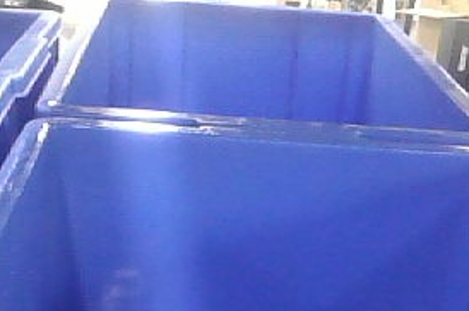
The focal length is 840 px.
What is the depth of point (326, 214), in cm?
60.4
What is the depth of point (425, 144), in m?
0.595
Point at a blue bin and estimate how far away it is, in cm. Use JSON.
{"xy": [276, 70], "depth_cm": 100.8}
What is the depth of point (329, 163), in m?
0.589
